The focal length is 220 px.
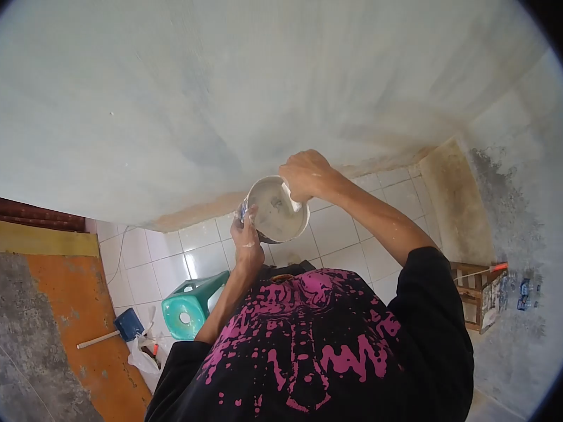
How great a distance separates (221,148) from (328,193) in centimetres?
41.8

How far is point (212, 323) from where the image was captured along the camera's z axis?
1.244ft

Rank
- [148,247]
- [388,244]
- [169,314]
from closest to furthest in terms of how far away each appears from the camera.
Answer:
[388,244] → [169,314] → [148,247]

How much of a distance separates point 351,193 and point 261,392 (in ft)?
0.95

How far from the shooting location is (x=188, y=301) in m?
0.87

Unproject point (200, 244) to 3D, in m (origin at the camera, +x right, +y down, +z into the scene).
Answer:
(-0.551, 0.230, 1.393)

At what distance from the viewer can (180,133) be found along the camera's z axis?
467 millimetres

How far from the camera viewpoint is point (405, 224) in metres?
0.30

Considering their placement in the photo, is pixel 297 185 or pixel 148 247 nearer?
pixel 297 185

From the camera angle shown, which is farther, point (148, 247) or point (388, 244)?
point (148, 247)

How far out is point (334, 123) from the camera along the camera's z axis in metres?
0.66

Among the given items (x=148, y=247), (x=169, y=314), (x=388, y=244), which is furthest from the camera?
(x=148, y=247)

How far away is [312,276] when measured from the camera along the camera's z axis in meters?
0.39

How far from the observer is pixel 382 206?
31.5 cm

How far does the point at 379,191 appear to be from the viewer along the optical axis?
57.51 inches

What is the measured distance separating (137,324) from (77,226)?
0.96m

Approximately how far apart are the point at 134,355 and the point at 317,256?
147.7 cm

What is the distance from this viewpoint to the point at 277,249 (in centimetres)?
139.8

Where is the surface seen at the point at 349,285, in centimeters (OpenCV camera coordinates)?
(12.5, 13.3, 36.3)

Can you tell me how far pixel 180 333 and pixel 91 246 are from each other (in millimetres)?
1125

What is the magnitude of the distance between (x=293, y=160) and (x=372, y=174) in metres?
1.24

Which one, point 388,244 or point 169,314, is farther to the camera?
point 169,314

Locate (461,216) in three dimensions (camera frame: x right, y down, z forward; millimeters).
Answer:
(1269, 23, 1128)
